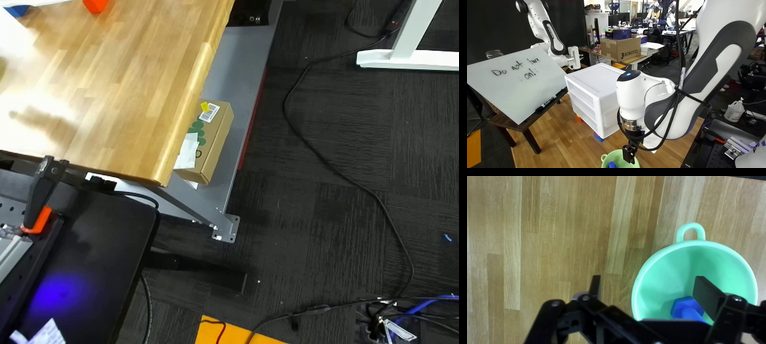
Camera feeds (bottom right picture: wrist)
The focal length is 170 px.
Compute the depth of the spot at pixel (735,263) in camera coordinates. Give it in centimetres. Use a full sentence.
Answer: The z-distance from the camera to the spot at pixel (735,263) is 21.7 cm.
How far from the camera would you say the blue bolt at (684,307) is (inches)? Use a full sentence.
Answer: Relative to the camera, the blue bolt at (684,307) sits at a depth of 10.5 in.
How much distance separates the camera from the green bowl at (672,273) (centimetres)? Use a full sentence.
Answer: Along the camera's viewing axis, the green bowl at (672,273) is 27.3 cm out.
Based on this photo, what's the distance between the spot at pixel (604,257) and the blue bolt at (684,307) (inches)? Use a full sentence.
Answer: A straight line from the spot at pixel (604,257) to the blue bolt at (684,307) would be 5.8 in long.
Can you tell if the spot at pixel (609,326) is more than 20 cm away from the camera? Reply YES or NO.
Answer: NO
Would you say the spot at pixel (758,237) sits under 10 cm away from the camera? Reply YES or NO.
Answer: NO
